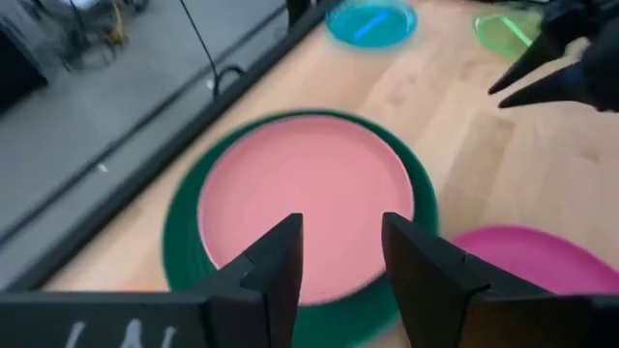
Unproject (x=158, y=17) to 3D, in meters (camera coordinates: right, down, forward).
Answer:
(-1.229, -1.273, 2.475)

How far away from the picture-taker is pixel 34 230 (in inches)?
54.72

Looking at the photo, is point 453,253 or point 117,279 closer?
point 453,253

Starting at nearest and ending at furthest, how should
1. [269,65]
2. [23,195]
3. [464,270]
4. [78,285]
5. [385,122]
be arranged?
1. [464,270]
2. [78,285]
3. [385,122]
4. [269,65]
5. [23,195]

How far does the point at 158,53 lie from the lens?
218.3 centimetres

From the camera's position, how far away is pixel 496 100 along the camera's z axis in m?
0.431

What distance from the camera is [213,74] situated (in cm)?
198.9

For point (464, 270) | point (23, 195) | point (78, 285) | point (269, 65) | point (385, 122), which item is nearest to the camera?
point (464, 270)

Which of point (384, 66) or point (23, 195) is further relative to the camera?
point (23, 195)

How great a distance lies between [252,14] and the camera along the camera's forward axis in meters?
2.405

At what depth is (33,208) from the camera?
4.819 feet

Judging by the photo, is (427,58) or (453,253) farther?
(427,58)

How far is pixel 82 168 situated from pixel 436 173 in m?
1.790

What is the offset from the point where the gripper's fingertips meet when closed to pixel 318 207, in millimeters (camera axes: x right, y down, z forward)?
(-4, 10, 198)

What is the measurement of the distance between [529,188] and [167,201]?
410 mm

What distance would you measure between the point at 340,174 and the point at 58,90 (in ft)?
7.953

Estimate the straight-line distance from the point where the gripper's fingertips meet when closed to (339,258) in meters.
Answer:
0.167

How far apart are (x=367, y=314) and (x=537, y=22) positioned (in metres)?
0.580

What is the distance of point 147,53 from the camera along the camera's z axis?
7.186 ft

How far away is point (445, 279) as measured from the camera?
0.211ft

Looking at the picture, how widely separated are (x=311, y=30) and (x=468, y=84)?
276 mm

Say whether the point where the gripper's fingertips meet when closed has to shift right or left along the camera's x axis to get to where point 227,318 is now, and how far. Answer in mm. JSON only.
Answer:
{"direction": "left", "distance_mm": 21}

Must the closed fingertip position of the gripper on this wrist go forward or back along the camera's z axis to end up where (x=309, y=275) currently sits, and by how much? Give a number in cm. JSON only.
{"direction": "forward", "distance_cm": 15.5}

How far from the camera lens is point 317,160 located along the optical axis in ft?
1.098

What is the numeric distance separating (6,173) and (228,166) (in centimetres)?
196.5

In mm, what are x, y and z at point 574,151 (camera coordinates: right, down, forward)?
(315, -31, 372)

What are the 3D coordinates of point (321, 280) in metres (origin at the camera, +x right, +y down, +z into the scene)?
(0.008, 0.085, 0.257)
